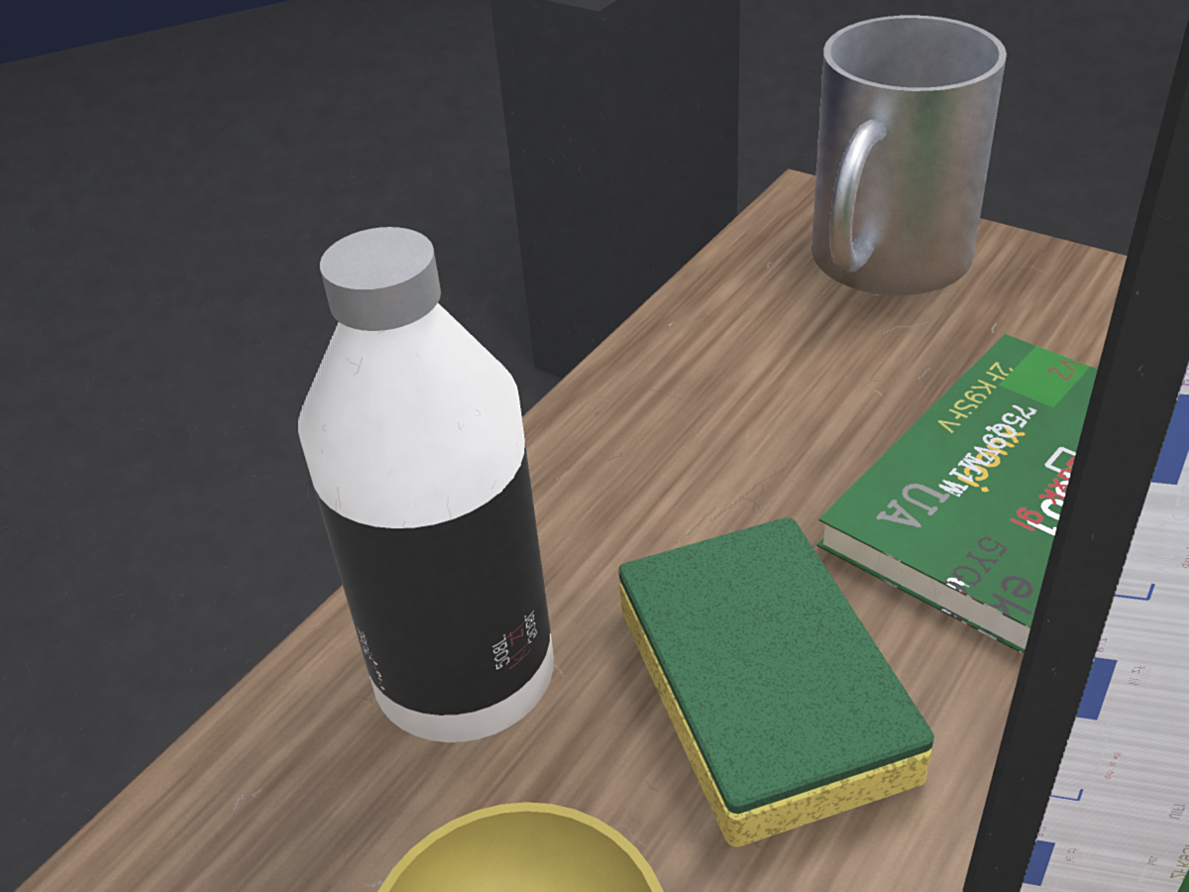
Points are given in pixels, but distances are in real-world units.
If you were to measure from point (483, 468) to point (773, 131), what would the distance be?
2.216 metres

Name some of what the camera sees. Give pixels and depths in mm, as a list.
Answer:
- bottle (426, 497): 339 mm
- mug (904, 152): 540 mm

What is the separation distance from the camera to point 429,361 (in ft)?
1.088

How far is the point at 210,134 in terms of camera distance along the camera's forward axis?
258.2cm

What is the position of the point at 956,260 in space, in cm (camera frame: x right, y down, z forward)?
(17.2, -8.8, 58.5)

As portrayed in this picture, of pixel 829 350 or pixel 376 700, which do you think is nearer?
pixel 376 700

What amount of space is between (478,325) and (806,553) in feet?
5.280

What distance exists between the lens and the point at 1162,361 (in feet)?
0.526

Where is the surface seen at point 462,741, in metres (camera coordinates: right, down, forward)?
(-0.044, 0.099, 0.413)

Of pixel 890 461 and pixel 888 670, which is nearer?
pixel 888 670

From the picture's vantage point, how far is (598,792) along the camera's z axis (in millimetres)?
395

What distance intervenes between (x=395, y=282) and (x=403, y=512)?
2.60 inches

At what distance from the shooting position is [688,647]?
1.329 ft

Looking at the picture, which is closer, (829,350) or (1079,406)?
(1079,406)

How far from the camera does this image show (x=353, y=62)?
9.208 ft

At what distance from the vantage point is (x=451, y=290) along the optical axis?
208.4 cm

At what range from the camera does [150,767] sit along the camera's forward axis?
1.356 ft

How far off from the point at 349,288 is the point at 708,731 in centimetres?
17.4
